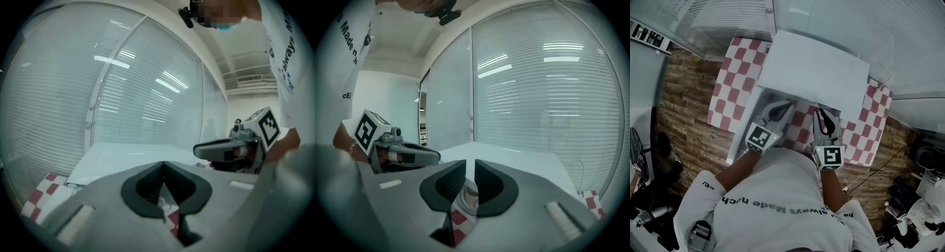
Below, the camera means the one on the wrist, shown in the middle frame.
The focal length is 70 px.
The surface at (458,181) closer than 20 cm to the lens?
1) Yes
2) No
1) Yes
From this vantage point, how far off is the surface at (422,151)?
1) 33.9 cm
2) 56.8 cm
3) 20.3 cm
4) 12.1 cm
4) 12.1 cm
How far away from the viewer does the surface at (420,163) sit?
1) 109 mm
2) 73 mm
1) 109 mm
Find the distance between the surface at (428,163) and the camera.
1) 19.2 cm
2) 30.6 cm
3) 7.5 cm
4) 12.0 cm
4) 12.0 cm
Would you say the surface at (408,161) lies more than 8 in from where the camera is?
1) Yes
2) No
2) No
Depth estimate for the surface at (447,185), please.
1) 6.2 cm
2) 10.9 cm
1) 6.2 cm
